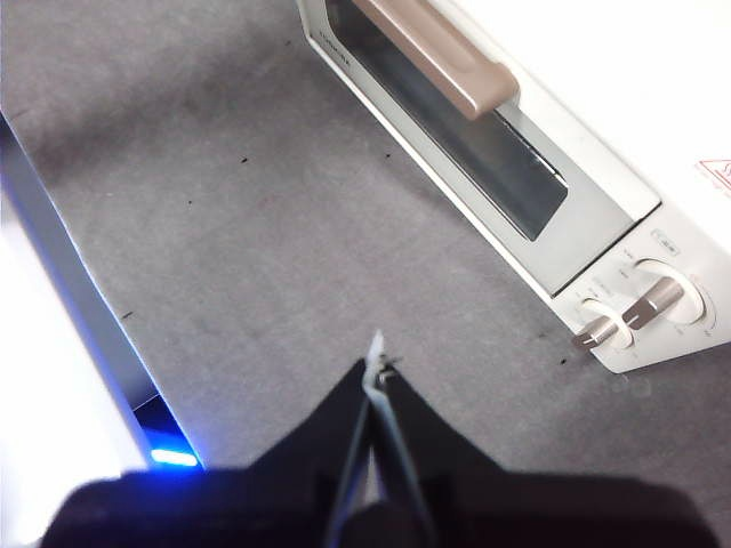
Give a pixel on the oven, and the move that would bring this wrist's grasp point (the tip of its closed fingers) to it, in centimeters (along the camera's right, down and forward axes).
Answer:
[536,136], offset (7.8, -9.2, 11.6)

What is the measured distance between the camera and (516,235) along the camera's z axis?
0.345 metres

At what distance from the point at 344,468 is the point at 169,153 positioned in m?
0.419

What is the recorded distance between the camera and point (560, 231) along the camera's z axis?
0.293 meters

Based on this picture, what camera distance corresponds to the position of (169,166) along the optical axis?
437mm

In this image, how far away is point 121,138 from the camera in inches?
17.55

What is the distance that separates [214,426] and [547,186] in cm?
28.0

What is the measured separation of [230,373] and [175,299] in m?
0.075

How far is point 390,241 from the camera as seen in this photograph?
16.27 inches

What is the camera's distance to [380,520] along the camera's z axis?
0.137 meters

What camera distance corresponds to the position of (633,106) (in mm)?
210

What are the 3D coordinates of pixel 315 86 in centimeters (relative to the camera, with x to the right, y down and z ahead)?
(-5.2, -16.5, 45.8)

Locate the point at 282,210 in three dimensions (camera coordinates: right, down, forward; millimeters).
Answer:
(-76, -51, 423)

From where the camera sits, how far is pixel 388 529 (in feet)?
0.337

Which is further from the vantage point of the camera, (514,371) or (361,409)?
(514,371)

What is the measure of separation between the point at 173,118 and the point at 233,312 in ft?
0.610

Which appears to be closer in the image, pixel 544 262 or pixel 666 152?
pixel 666 152

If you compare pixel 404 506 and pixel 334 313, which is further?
pixel 334 313
